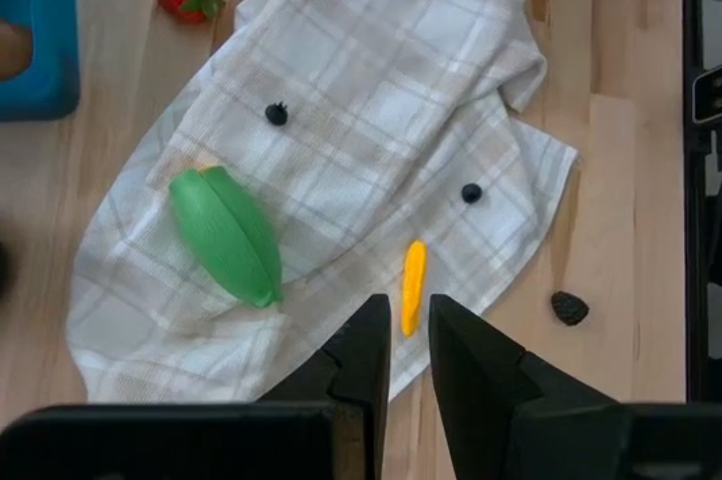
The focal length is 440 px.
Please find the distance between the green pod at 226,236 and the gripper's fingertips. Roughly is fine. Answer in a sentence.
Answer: The straight-line distance between the gripper tips and the green pod at 226,236 is 16cm.
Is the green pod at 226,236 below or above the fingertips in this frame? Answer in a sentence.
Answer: The green pod at 226,236 appears above the fingertips in the frame.
